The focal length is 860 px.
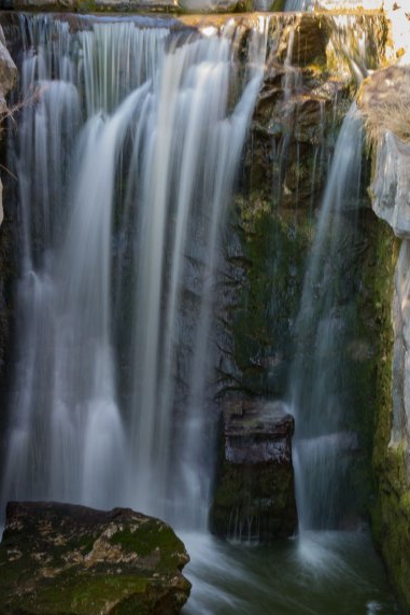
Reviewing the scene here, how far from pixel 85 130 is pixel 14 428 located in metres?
3.26

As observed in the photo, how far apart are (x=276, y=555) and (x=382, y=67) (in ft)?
17.0

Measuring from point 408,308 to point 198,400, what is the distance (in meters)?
2.68

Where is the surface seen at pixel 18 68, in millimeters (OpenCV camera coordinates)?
(-2024, -2585, 9428)

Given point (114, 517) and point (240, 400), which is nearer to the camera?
point (114, 517)

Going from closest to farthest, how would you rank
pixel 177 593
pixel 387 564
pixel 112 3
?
pixel 177 593 → pixel 387 564 → pixel 112 3

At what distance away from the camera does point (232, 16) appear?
32.3ft

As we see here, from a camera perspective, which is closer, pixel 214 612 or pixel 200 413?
pixel 214 612

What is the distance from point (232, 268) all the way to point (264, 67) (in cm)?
216

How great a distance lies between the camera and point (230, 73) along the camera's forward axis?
9.40m

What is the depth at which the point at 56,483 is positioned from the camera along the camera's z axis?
337 inches

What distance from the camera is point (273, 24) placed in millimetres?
9523

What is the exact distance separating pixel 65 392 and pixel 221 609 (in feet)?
9.60

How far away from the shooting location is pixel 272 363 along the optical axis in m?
9.23

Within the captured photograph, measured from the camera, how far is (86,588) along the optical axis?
6244 millimetres

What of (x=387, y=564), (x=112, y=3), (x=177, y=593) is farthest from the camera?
(x=112, y=3)

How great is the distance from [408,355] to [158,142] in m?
3.65

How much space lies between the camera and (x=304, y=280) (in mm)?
9219

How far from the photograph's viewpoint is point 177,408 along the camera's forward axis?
9.09 metres

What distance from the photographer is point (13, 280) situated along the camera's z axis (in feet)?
29.3

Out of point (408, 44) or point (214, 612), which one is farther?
point (408, 44)

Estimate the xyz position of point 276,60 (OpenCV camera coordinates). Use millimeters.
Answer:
(752, -2624, 9434)

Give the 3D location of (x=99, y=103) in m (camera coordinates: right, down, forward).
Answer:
(-1.15, -2.20, 9.44)
